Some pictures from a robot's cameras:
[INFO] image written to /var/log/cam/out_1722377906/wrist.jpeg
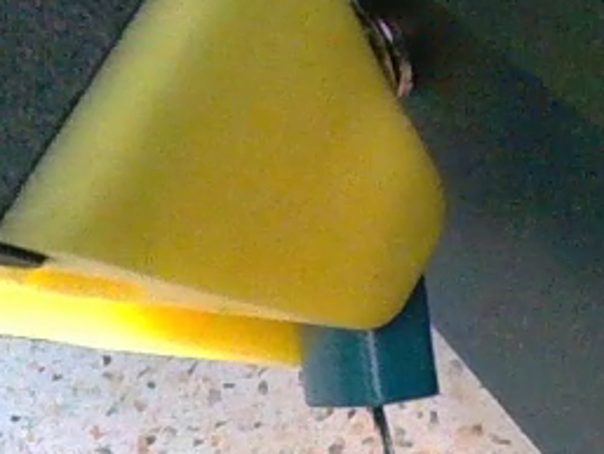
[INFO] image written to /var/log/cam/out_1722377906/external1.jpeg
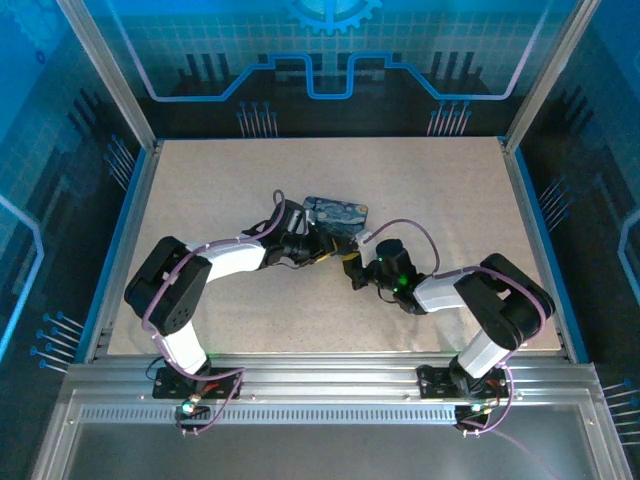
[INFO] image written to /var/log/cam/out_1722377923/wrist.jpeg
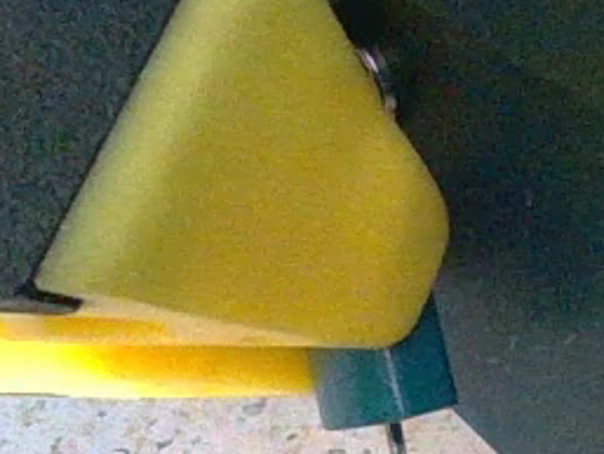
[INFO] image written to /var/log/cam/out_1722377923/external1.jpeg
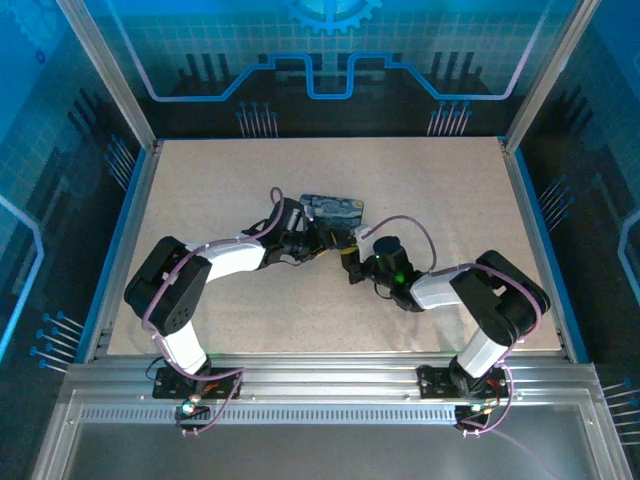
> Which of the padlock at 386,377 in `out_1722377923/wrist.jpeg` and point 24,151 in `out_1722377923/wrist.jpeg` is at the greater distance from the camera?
the padlock at 386,377 in `out_1722377923/wrist.jpeg`
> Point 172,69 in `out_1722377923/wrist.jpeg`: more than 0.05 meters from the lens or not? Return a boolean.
true
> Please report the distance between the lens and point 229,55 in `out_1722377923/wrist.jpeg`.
0.072 meters
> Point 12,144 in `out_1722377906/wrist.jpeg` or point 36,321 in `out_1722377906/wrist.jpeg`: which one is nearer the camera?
point 12,144 in `out_1722377906/wrist.jpeg`
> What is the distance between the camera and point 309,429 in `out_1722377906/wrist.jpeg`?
0.164 meters
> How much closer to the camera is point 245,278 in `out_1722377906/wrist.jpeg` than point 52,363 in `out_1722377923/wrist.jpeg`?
0.020 meters
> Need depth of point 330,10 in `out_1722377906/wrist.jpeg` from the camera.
0.076 meters
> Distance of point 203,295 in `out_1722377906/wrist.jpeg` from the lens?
0.075 meters
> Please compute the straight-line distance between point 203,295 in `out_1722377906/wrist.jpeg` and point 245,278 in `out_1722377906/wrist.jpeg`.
0.004 meters
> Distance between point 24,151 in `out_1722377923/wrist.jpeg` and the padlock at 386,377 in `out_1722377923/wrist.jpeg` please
0.043 meters
